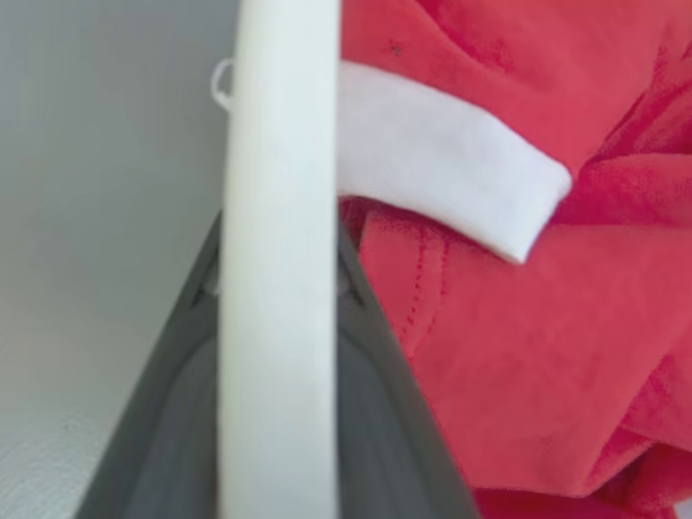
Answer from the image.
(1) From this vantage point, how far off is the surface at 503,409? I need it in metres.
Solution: 0.127 metres
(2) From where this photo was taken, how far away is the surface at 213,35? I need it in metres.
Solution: 0.206 metres
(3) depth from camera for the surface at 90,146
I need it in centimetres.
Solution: 19.8 centimetres
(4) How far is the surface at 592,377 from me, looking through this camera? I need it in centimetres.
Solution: 12.3 centimetres
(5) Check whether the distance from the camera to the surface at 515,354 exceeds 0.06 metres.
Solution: Yes
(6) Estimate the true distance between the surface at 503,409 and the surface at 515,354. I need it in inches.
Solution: 0.4 inches
